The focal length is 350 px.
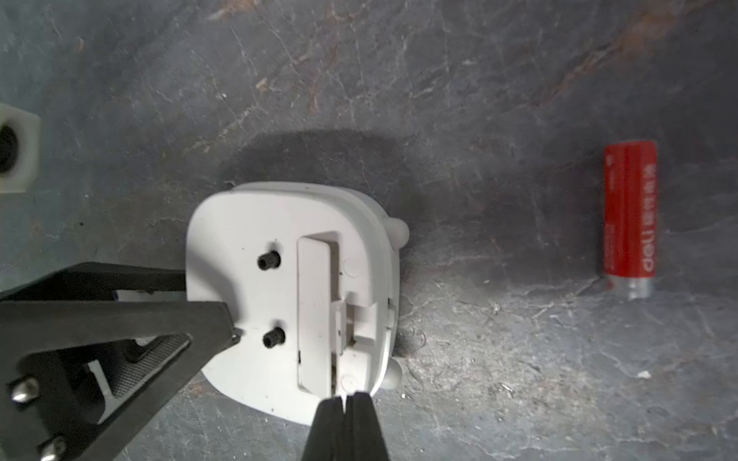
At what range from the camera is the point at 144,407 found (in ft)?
0.401

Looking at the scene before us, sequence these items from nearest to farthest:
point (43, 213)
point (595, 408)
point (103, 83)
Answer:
point (595, 408) < point (103, 83) < point (43, 213)

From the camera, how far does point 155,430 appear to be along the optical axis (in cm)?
23.1

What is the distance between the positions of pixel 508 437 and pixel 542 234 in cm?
8.2

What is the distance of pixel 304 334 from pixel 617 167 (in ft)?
0.397

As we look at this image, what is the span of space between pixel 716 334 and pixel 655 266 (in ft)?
0.090

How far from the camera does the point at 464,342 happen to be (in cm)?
15.3

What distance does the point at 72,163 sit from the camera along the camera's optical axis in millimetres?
223

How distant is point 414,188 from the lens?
151 mm

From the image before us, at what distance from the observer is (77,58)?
0.208m

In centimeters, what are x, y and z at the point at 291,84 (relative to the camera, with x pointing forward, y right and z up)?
(16.3, -3.8, 6.5)

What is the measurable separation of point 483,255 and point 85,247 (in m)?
0.262

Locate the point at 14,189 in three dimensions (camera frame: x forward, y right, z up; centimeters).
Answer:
(12.8, -14.3, 1.5)

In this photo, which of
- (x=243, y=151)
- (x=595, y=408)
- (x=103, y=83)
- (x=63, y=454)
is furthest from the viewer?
(x=103, y=83)

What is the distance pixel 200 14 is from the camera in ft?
0.572

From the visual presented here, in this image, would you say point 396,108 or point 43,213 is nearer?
point 396,108

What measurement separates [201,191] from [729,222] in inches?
8.78

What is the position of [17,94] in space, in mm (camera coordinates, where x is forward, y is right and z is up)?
(233, -258, 93)

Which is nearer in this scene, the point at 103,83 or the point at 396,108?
the point at 396,108

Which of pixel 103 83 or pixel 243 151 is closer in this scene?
pixel 243 151

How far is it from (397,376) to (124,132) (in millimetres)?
207

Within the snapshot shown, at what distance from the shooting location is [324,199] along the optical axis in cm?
12.5

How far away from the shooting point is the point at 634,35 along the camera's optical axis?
12.2 centimetres
